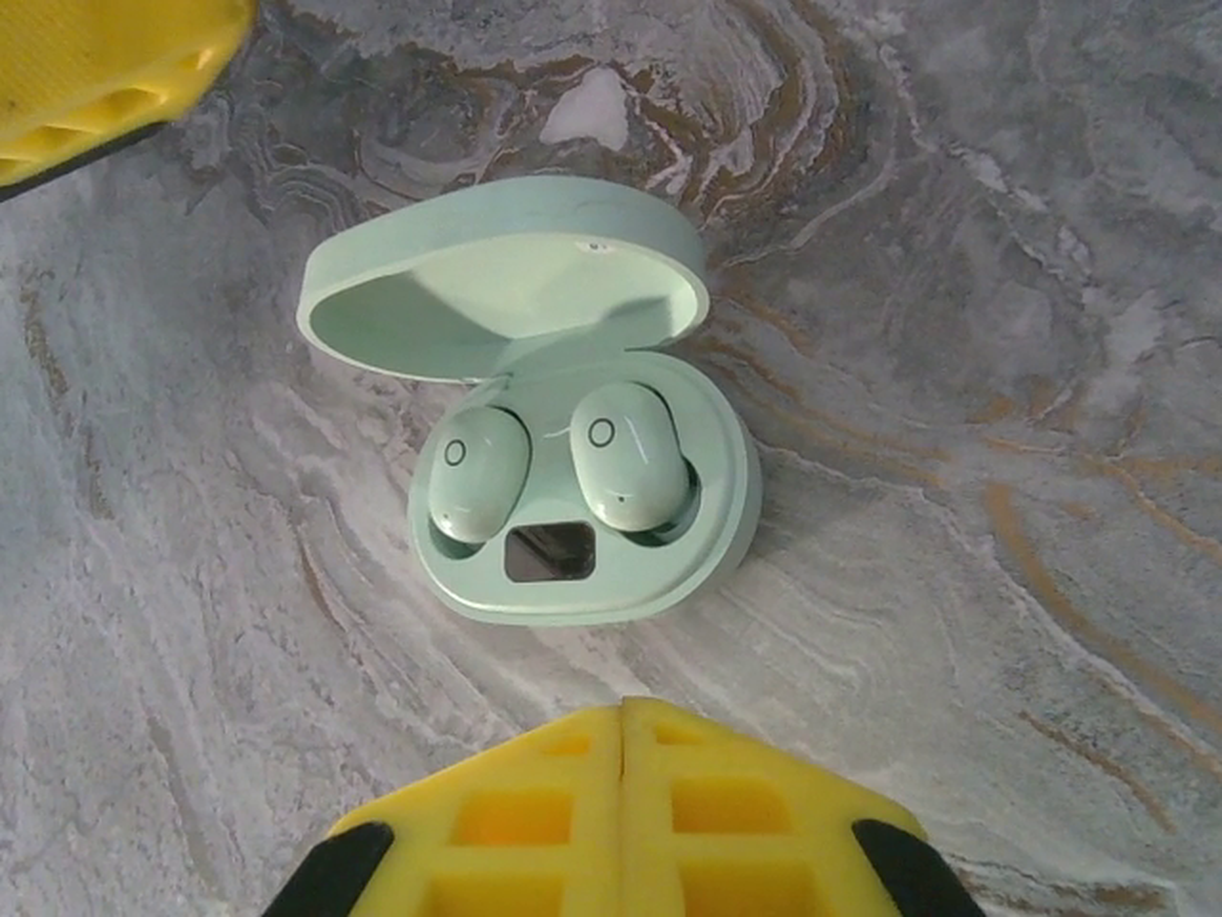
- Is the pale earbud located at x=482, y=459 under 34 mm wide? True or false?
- true
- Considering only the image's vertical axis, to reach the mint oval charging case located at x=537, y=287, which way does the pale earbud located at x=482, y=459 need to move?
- up
